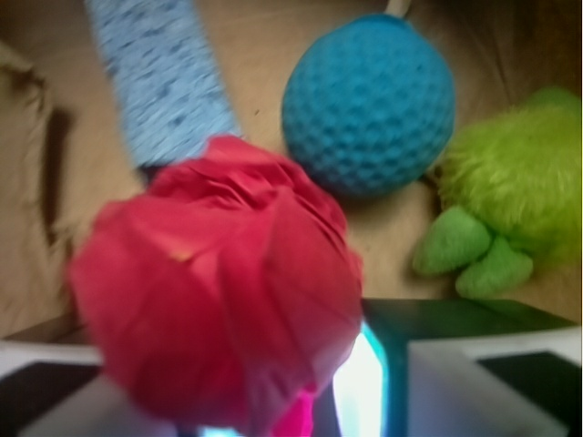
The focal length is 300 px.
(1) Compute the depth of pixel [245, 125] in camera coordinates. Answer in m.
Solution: The depth is 0.089 m.
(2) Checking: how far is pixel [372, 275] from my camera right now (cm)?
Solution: About 8.7 cm from the camera.
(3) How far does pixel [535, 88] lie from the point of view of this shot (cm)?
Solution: It's roughly 9.9 cm from the lens.
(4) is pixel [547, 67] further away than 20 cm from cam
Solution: No.
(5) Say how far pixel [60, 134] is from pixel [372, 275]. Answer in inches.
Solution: approx 3.8 in
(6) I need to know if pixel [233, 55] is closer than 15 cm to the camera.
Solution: Yes.
